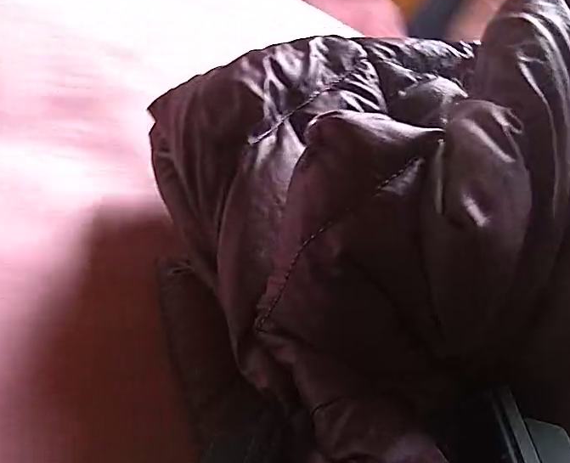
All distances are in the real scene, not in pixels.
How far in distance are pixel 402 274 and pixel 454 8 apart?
1126 millimetres

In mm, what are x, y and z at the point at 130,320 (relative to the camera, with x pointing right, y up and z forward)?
(-54, -30, 174)

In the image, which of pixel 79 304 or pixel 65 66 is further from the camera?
pixel 65 66

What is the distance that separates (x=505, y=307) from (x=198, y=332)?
10.2 centimetres

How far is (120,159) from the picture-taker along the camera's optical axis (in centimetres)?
21.4

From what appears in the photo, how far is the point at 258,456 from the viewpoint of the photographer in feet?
0.28

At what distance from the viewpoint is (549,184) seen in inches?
3.68

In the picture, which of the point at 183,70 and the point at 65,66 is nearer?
the point at 65,66

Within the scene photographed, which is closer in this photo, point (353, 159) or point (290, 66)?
point (353, 159)

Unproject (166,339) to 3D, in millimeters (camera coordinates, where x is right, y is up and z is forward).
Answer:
(-42, -36, 177)

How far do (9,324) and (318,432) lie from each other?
111 millimetres

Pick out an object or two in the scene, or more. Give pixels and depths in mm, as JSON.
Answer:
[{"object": "purple quilted puffer jacket", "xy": [477, 216], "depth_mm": 87}]

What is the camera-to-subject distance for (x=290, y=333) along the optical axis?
0.10 m

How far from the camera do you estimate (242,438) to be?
0.09 metres

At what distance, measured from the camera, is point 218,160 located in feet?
0.40

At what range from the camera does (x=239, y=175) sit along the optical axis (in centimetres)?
11.5

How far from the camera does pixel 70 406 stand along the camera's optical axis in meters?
0.14

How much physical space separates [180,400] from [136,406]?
0.02 meters
